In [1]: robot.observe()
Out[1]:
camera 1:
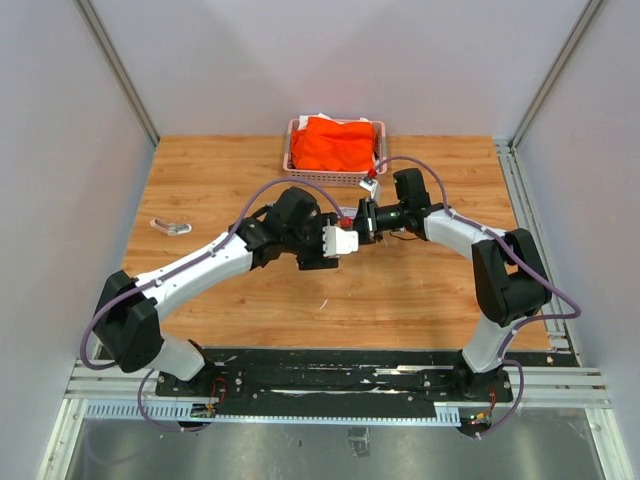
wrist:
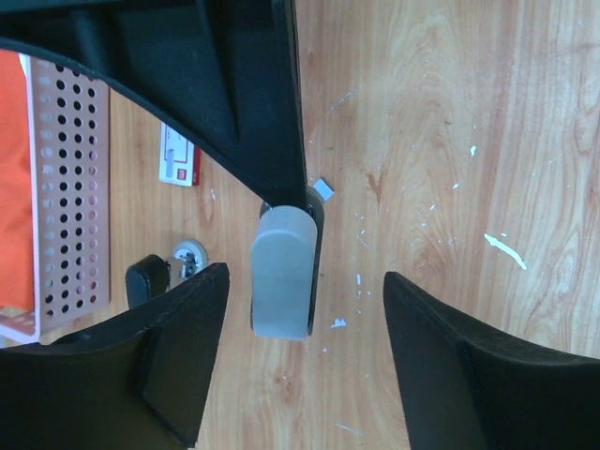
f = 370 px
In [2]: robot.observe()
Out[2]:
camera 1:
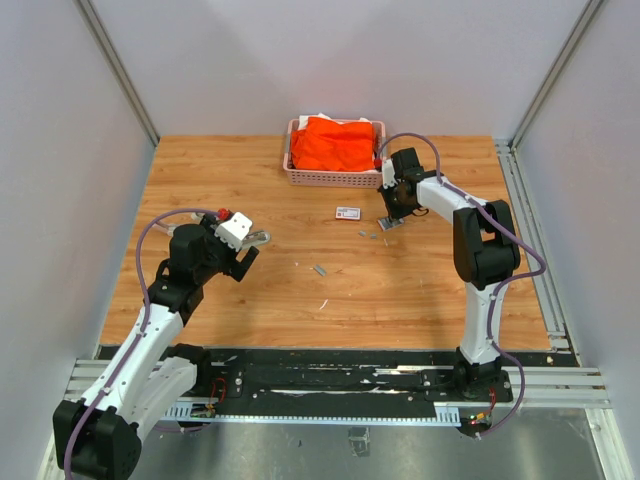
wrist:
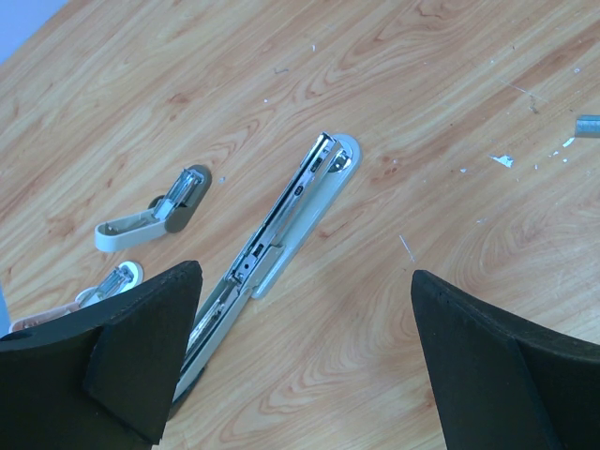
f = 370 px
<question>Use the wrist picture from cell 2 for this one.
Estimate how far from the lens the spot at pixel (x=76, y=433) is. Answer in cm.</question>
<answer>7.5</answer>
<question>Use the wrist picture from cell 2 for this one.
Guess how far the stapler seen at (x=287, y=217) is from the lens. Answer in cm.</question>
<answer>28.3</answer>
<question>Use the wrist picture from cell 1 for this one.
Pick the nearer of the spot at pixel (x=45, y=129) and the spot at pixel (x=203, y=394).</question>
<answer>spot at pixel (x=203, y=394)</answer>
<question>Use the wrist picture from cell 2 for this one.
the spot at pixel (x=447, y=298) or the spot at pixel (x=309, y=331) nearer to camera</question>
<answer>spot at pixel (x=447, y=298)</answer>
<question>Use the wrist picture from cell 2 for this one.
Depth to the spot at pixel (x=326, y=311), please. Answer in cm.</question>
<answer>28.5</answer>
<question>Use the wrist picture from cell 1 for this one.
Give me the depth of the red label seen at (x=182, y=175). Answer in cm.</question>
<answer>33.1</answer>
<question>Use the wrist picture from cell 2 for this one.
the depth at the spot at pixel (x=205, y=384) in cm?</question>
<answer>30.7</answer>
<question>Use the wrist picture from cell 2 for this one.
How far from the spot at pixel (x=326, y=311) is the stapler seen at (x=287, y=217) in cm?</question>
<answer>7.9</answer>
